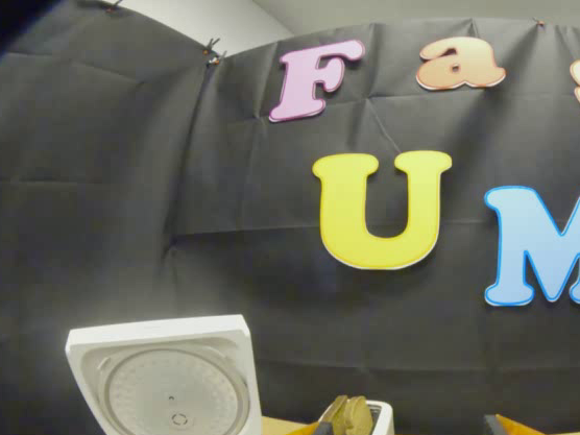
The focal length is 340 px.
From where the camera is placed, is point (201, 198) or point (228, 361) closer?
point (228, 361)

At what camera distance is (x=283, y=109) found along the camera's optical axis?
105.4cm

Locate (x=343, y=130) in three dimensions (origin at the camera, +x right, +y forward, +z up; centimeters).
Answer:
(13.7, 92.9, 28.5)

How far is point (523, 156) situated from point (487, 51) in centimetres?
41.1

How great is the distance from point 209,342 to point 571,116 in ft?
3.176

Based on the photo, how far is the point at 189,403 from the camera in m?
0.400

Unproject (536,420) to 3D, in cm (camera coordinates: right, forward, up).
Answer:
(60.1, 52.3, -59.1)

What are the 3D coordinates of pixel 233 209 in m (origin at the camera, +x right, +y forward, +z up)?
(-0.180, 1.039, 0.034)

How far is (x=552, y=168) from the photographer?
623 mm

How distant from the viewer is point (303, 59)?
1057mm

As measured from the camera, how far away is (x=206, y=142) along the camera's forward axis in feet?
3.804

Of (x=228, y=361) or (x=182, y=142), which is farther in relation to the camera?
(x=182, y=142)

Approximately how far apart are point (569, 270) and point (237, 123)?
1.116 meters

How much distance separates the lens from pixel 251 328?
947 millimetres

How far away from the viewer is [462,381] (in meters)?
0.655

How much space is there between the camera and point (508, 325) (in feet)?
2.036

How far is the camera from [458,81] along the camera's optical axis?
2.591 feet

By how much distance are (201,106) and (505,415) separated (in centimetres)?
154.0

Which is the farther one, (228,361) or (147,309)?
(147,309)

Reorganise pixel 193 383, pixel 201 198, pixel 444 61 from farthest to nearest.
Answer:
1. pixel 201 198
2. pixel 444 61
3. pixel 193 383

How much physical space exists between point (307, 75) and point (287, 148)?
30.7 cm

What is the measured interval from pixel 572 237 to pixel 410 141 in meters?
0.501

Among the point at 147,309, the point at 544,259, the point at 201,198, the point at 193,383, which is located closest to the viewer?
the point at 193,383
